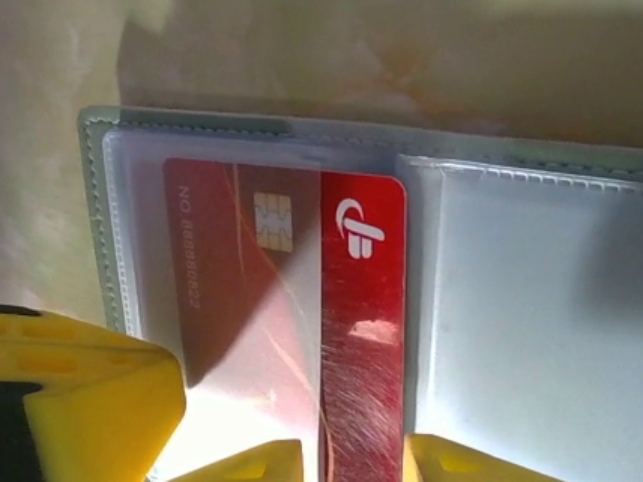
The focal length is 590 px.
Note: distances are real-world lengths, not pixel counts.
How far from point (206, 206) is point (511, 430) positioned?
7.1 centimetres

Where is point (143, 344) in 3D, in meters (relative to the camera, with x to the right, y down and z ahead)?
(-0.040, 0.023, 0.132)

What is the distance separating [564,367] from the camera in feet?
0.293

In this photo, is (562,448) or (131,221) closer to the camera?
(562,448)

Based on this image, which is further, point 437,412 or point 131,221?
point 131,221

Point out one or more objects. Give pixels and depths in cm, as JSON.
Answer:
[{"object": "red credit card", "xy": [367, 355], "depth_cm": 10.8}, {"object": "grey-blue card holder", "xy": [609, 325], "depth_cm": 8.4}]

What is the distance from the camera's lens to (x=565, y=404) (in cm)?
9.1

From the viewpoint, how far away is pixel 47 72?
153 mm

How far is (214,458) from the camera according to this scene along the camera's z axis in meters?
0.142

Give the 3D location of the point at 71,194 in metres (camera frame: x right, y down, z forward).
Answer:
(-0.068, -0.013, 0.161)

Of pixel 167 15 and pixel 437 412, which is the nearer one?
pixel 437 412

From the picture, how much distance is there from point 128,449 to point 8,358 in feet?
0.093

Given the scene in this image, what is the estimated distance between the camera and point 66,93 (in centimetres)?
15.1

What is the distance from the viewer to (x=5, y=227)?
7.28 inches

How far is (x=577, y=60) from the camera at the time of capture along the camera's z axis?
0.084 m

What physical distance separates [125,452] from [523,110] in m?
0.096

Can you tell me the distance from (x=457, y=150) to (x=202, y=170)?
2.03 inches

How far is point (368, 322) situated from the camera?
0.347 feet
